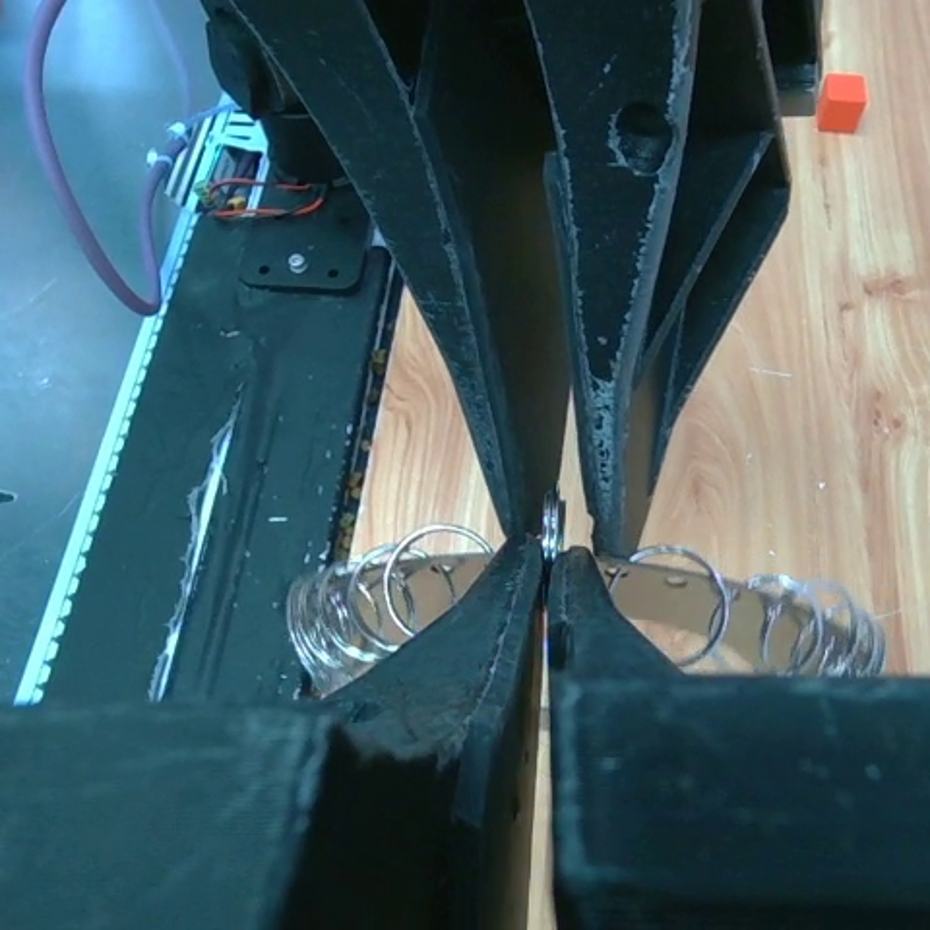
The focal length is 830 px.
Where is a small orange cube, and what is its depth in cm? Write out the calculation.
Location: (845, 95)
Edges: (838, 133), (847, 72)
Size in the image = √((847 - 838)² + (133 - 72)²) = 62 px
Physical size ≈ 3.7 cm
Distance = focal length · physical size / size in the image = 830 · 3.7 / 62 = 49.5 cm
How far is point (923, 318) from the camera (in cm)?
47.9
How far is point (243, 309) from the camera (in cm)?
46.9
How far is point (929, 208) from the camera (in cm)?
51.5
